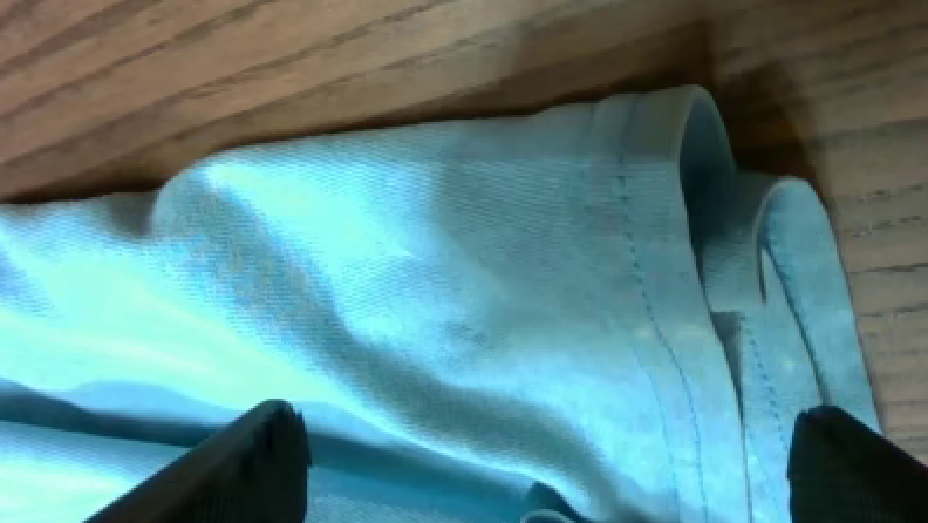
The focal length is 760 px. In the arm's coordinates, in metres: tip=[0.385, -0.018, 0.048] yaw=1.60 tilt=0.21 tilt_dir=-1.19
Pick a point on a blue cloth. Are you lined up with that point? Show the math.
Blue cloth: pixel (535, 301)
Going straight down, the gripper lands at: (584, 290)
Error right in the image ≈ -0.009 m
Error up in the image ≈ -0.008 m
Image right, in the arm's axes = (cos(yaw), sin(yaw)) = (cos(1.60), sin(1.60)) = (-0.029, 1.000)
Image up, in the arm's axes = (-sin(yaw), cos(yaw)) = (-1.000, -0.029)
Move = error right × image right + error up × image up = -0.009 × (-0.029, 1.000) + (-0.008) × (-1.000, -0.029) = (0.008, -0.009) m
Target = tip + move = (0.385, -0.018) + (0.008, -0.009) = (0.393, -0.027) m
Distance to move = √(0.008² + (-0.009)²) = 0.012 m
Lined up (within 0.02 m)? 0.012 < 0.02, so yes
